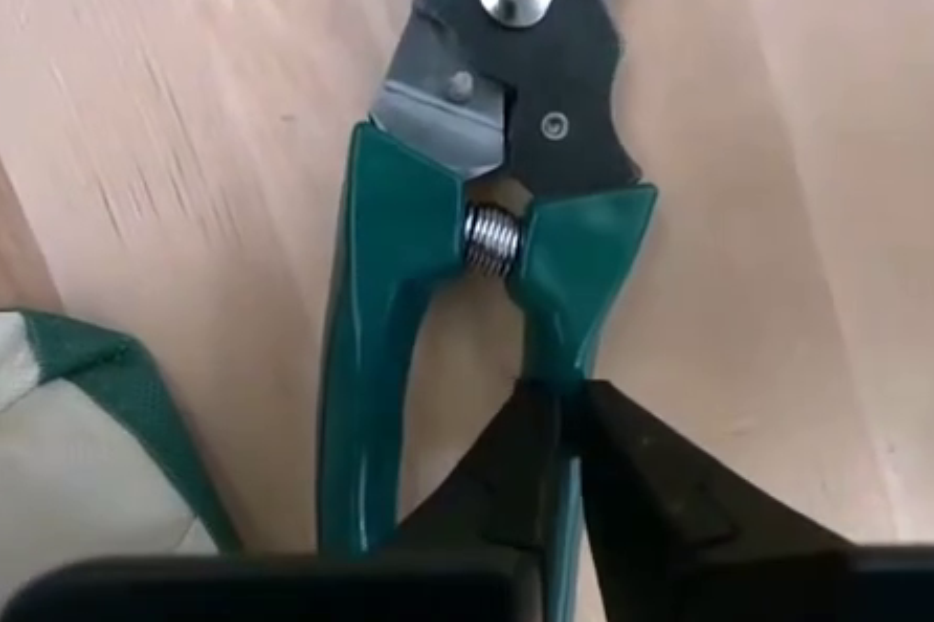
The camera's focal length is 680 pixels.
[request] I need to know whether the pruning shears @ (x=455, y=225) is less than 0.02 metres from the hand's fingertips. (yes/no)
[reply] No
